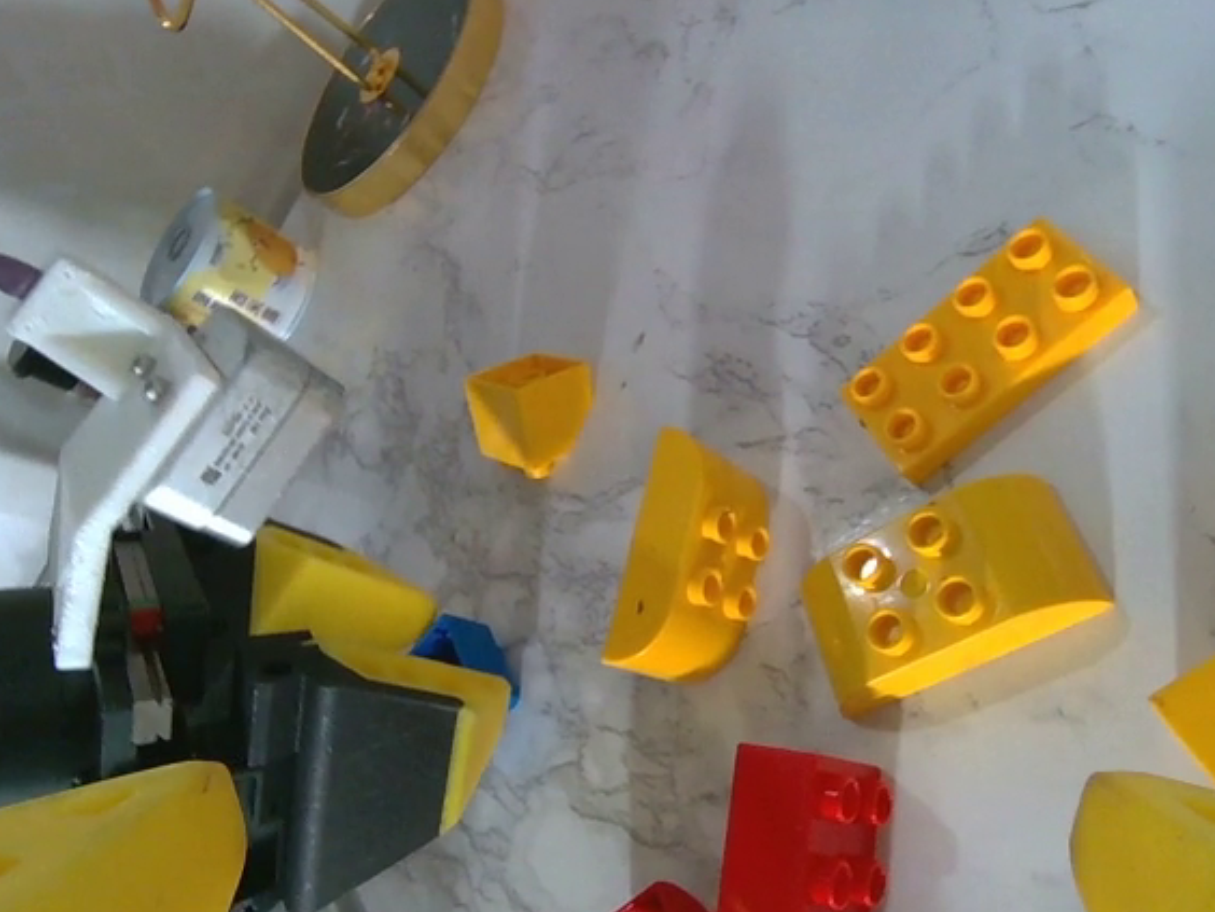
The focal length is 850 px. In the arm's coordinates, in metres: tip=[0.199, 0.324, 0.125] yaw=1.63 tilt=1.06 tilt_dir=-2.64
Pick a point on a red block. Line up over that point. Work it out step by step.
Red block: pixel (804, 882)
Going straight down, the gripper lands at: (996, 862)
Error right in the picture ≈ -0.027 m
Error up in the picture ≈ -0.003 m
Picture right, in the arm's axes = (cos(yaw), sin(yaw)) = (cos(1.63), sin(1.63)) = (-0.059, 0.998)
Picture up, in the arm's axes = (-sin(yaw), cos(yaw)) = (-0.998, -0.059)
Move = error right · picture right + error up · picture up = -0.027 · (-0.059, 0.998) + (-0.003) · (-0.998, -0.059) = (0.005, -0.027) m
Goal = tip + move = (0.199, 0.324) + (0.005, -0.027) = (0.204, 0.297) m
Distance to move = √(0.005² + (-0.027)²) = 0.027 m
Lined up to begin with (within 0.02 m)? 0.027 ≥ 0.02, so no
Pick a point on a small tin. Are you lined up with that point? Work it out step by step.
Small tin: pixel (218, 257)
Going straight down, the gripper lands at: (996, 862)
Error right in the picture ≈ -0.325 m
Error up in the picture ≈ 0.296 m
Picture right, in the arm's axes = (cos(yaw), sin(yaw)) = (cos(1.63), sin(1.63)) = (-0.059, 0.998)
Picture up, in the arm's axes = (-sin(yaw), cos(yaw)) = (-0.998, -0.059)
Move = error right · picture right + error up · picture up = -0.325 · (-0.059, 0.998) + 0.296 · (-0.998, -0.059) = (-0.276, -0.342) m
Goal = tip + move = (0.199, 0.324) + (-0.276, -0.342) = (-0.077, -0.018) m
Distance to move = √((-0.276)² + (-0.342)²) = 0.439 m
Lined up (within 0.02 m)? 0.439 ≥ 0.02, so no
